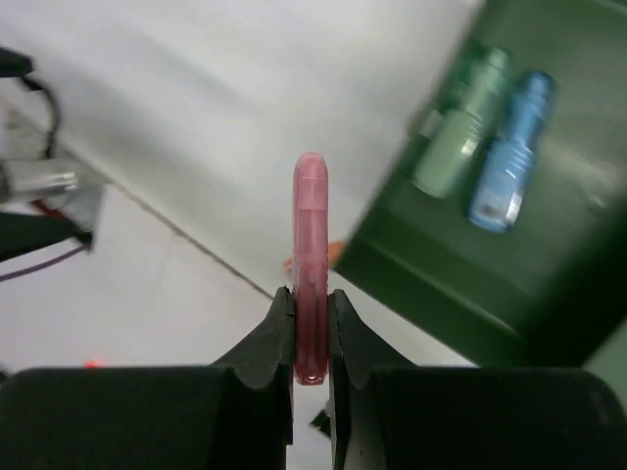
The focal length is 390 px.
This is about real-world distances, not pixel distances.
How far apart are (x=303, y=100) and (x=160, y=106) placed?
7.50 inches

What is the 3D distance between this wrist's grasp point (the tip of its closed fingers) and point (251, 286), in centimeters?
35.0

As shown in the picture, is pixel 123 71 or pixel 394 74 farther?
pixel 123 71

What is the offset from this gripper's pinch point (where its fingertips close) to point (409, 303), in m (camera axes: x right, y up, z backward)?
(0.053, -0.015, -0.071)

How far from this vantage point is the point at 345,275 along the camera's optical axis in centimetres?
21.6

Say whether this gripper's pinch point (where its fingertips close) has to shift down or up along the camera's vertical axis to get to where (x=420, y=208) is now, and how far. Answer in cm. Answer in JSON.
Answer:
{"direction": "up", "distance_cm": 4.2}

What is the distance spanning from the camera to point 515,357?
220mm

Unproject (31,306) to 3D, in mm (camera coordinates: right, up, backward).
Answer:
(-504, -117, -665)

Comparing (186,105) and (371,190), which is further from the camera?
(186,105)

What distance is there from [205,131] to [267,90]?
9.6cm

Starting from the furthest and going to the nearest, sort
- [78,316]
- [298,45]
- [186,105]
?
[78,316] > [186,105] > [298,45]

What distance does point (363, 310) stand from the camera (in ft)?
1.45

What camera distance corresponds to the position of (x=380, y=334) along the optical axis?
1.448 ft

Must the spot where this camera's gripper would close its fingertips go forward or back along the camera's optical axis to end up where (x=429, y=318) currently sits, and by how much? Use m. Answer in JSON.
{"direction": "forward", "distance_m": 0.065}

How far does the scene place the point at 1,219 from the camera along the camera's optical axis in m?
0.22

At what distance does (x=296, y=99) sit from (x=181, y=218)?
0.718ft

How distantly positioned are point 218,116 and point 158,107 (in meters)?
0.09

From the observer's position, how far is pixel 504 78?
0.675 feet

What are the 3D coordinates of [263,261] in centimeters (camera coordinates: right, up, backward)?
(-7.0, -2.7, -47.3)

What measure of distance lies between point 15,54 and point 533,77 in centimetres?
24.9

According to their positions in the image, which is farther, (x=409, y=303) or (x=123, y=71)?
(x=123, y=71)

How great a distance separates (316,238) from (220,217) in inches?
14.92

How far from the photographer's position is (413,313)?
0.690ft

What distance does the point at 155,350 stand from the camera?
0.58 metres

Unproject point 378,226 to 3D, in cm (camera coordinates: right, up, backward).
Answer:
(3.9, 0.9, -26.0)

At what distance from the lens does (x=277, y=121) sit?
419 mm

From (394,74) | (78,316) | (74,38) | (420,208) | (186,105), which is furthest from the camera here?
(78,316)
